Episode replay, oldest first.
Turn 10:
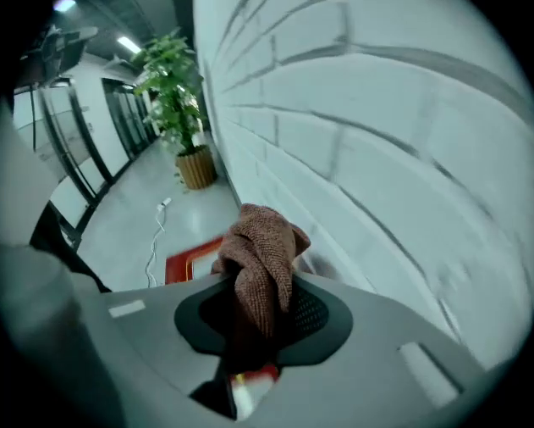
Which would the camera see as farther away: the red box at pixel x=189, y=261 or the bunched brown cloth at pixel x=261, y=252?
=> The red box.
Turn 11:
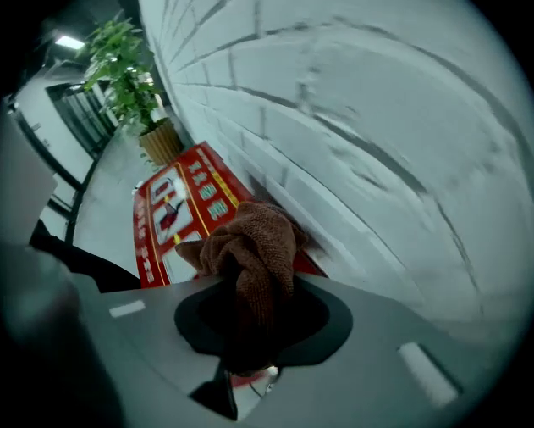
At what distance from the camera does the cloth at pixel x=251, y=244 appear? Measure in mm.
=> Around 95mm.
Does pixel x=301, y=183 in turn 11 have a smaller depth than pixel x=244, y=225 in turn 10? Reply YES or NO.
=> NO.
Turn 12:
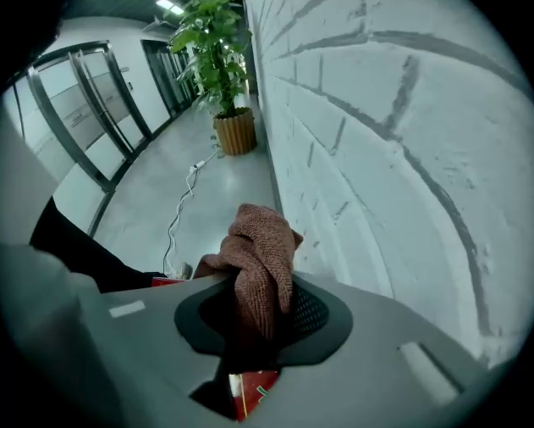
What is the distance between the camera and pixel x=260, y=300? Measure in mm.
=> Around 79mm.
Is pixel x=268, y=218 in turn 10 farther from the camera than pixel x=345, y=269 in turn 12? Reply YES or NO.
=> NO.
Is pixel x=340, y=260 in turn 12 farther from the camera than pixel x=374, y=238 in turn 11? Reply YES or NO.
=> YES.
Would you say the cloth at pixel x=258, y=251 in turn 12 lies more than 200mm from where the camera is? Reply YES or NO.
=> NO.
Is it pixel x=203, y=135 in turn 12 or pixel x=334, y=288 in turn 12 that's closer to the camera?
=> Pixel x=334, y=288 in turn 12.
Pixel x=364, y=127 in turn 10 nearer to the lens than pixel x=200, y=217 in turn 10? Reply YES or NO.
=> YES.
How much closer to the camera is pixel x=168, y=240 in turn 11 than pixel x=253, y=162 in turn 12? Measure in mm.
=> 913mm.
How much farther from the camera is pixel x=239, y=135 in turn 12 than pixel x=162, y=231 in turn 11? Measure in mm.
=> 862mm.
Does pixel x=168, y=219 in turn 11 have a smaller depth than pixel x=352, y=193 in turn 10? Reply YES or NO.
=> NO.
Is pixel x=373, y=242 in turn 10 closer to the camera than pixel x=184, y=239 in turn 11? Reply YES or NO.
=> YES.
